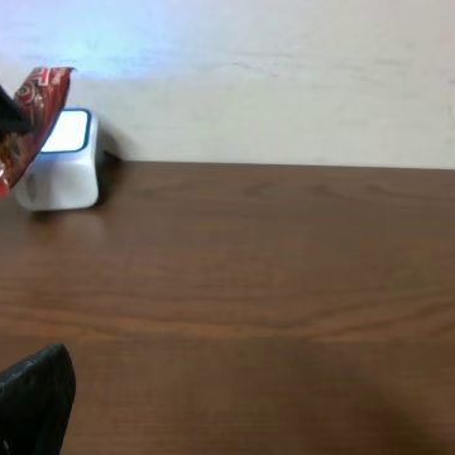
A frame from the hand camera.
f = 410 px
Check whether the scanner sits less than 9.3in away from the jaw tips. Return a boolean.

false

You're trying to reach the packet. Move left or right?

left

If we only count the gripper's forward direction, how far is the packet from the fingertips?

13.3in

